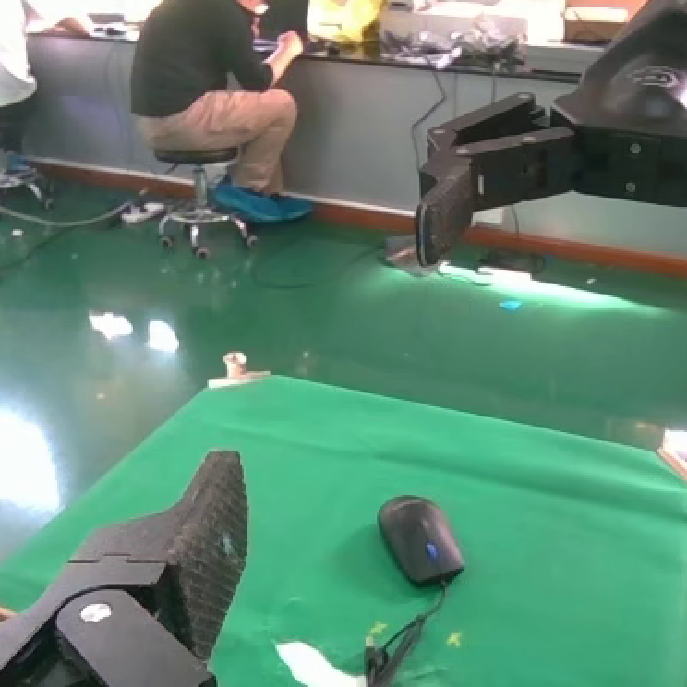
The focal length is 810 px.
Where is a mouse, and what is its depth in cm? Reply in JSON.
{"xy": [420, 538], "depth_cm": 70.9}
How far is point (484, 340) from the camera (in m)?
2.337
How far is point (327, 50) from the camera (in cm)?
283.6
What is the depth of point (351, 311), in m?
2.459
